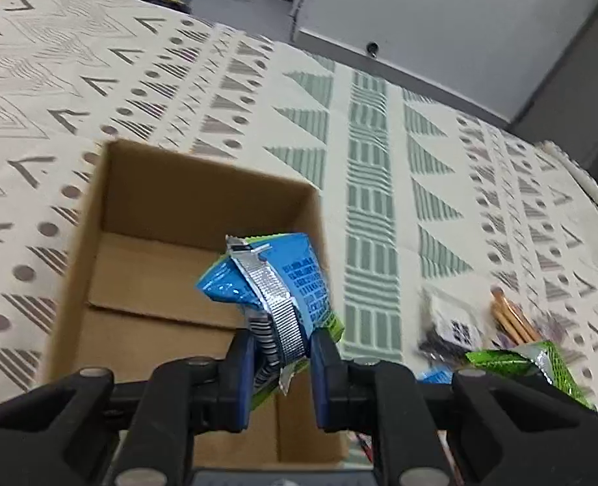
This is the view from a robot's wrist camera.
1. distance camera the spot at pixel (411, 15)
1489 millimeters
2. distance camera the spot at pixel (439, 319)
409 millimeters
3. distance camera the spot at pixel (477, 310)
468 millimeters
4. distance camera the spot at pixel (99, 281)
326 millimeters
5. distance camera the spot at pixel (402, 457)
67 millimeters
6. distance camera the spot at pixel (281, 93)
590 millimeters
